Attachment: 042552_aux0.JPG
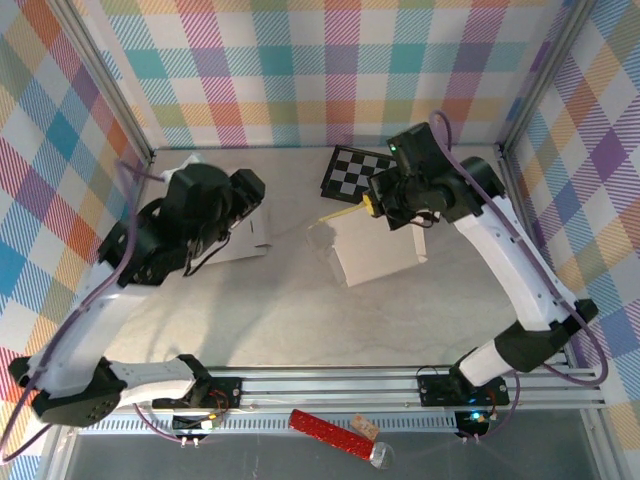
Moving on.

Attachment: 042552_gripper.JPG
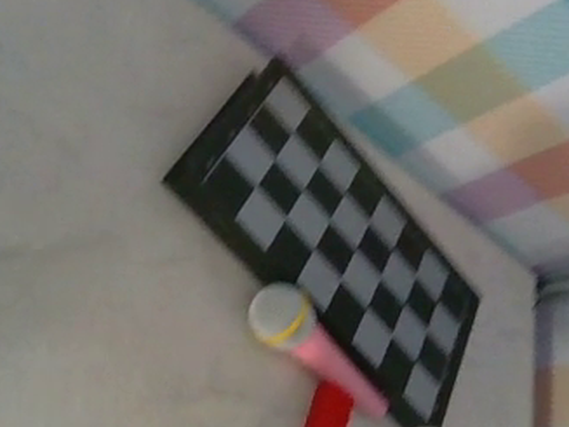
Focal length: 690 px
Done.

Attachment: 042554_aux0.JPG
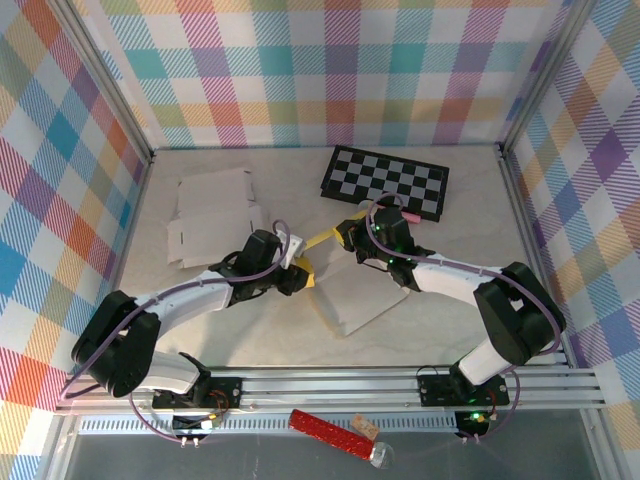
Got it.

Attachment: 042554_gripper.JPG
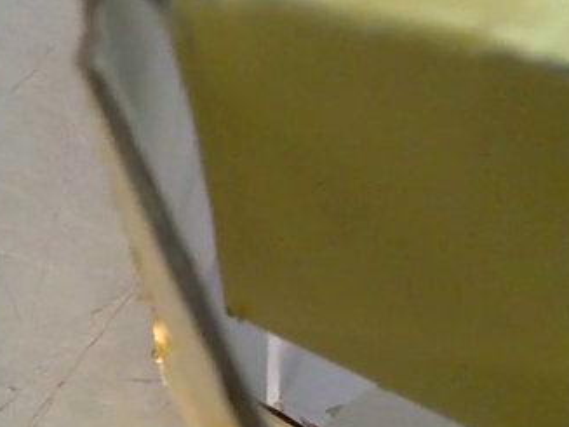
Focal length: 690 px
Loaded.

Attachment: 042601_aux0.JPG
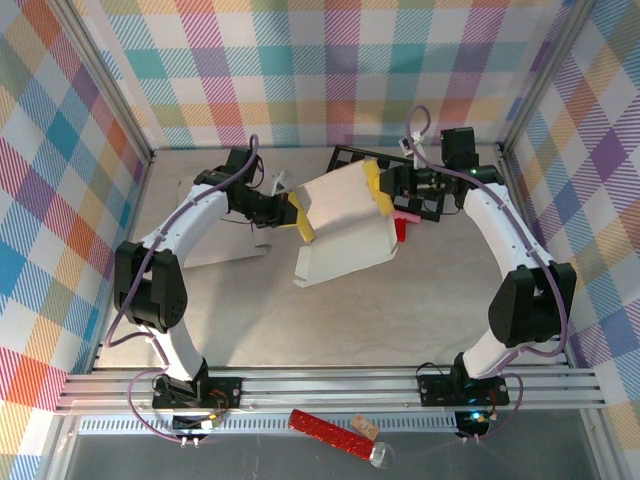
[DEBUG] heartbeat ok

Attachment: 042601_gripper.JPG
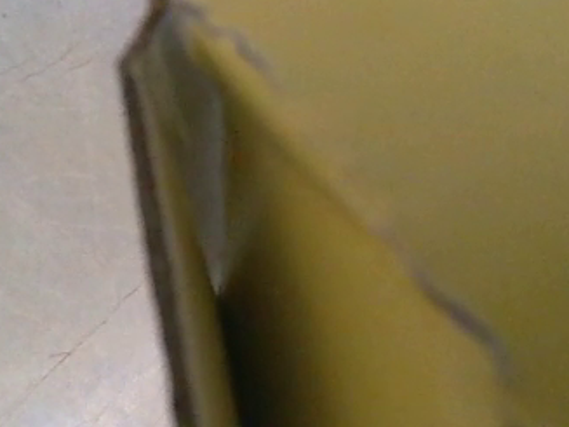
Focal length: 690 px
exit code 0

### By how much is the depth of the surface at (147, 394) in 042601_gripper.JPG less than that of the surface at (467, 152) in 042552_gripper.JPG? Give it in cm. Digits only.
53.9

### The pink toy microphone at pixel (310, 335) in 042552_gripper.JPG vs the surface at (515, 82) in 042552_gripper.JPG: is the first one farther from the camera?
No.

